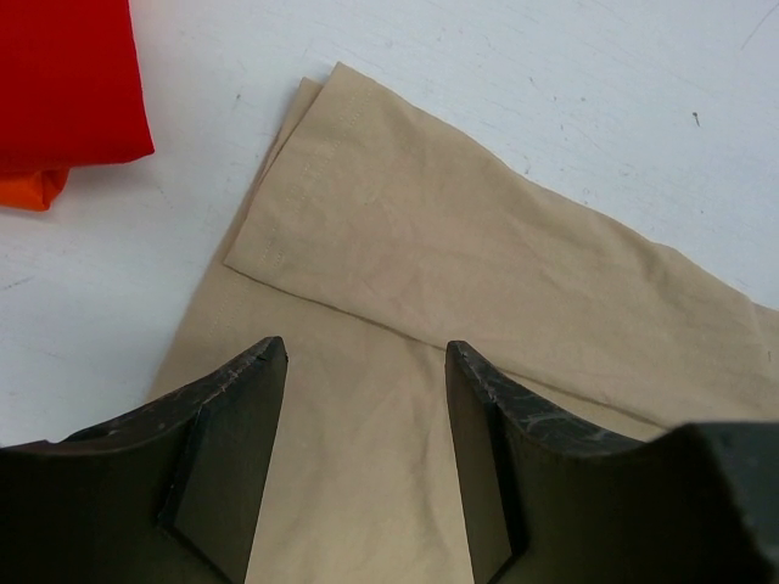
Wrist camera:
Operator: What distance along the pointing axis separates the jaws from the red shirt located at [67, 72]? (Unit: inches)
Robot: The red shirt located at [67, 72] is 3.9 inches ahead.
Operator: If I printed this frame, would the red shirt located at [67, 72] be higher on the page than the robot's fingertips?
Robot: Yes.
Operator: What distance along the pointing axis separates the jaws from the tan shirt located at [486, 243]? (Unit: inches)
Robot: The tan shirt located at [486, 243] is 4.5 inches ahead.
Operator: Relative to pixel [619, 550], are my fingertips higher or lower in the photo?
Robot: In the photo, the fingertips appear higher than pixel [619, 550].
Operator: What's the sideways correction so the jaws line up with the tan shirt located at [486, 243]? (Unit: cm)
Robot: Best guess: 6.5 centimetres to the right.
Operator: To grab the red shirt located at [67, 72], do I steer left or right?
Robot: My answer: left.
